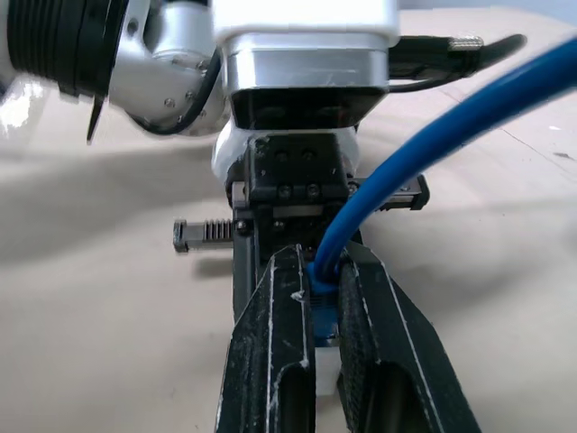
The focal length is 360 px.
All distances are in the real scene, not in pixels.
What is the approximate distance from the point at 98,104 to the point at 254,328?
0.568 ft

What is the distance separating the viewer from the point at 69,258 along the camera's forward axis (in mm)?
161

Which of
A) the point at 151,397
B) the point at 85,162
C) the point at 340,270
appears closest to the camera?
the point at 340,270

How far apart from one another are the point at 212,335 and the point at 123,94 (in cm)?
11.7

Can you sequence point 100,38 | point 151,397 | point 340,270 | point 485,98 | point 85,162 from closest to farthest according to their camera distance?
point 485,98, point 340,270, point 151,397, point 100,38, point 85,162

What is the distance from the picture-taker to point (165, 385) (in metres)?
0.119

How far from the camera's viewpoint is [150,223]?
17.7 centimetres

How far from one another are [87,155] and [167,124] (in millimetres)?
70

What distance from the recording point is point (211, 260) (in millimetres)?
158

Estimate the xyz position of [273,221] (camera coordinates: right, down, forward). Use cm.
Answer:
(-0.3, 0.2, 11.9)

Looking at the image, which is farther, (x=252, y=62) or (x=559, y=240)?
(x=559, y=240)

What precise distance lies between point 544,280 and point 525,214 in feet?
0.155

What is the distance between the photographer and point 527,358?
0.421 ft

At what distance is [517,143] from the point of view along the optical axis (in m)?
0.250

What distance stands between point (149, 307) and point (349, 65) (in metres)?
0.116

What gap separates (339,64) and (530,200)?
0.176 meters

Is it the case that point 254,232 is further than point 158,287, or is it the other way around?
point 158,287

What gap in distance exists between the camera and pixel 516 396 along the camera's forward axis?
117 millimetres

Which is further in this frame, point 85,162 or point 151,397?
point 85,162

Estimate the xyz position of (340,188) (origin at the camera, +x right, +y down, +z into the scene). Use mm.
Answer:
(18, -9, 116)

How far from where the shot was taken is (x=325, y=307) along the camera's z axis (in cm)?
8.8

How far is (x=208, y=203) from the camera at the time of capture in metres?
0.187

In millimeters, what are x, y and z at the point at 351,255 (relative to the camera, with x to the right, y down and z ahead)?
(15, 9, 81)
